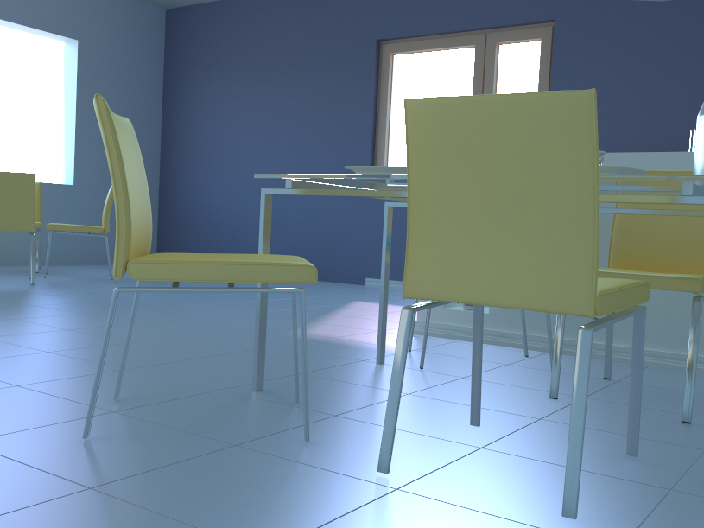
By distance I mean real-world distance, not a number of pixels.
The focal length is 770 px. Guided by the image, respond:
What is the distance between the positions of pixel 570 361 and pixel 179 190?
5.31 m

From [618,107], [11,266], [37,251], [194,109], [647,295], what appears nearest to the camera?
[647,295]

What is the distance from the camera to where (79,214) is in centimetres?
686

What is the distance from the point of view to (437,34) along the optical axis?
5883 millimetres

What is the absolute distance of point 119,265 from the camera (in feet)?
5.09

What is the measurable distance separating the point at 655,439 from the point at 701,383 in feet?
2.95

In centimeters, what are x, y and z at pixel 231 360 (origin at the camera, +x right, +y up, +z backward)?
(-40, -32, -254)

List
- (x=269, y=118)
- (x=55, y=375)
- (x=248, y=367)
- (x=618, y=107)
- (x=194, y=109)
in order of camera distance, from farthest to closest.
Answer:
(x=194, y=109) > (x=269, y=118) > (x=618, y=107) > (x=248, y=367) > (x=55, y=375)

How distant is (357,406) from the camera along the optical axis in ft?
6.49

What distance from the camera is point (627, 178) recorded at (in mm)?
1494

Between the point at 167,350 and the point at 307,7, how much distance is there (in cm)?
459

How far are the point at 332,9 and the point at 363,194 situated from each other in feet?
16.1

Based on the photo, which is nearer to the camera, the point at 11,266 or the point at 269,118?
the point at 11,266

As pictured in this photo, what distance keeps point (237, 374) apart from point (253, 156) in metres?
4.79

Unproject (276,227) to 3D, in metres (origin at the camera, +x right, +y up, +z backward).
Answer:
(-0.66, 0.32, -6.75)

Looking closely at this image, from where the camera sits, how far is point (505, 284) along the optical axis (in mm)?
1329

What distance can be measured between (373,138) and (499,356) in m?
3.59

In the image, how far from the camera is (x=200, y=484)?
4.37 feet

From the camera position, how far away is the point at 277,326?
11.4 ft

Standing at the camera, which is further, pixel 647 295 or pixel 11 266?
pixel 11 266

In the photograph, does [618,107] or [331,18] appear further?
[331,18]

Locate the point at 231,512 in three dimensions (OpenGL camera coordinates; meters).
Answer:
(-0.19, -0.39, -1.21)

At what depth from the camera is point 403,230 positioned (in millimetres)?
6015
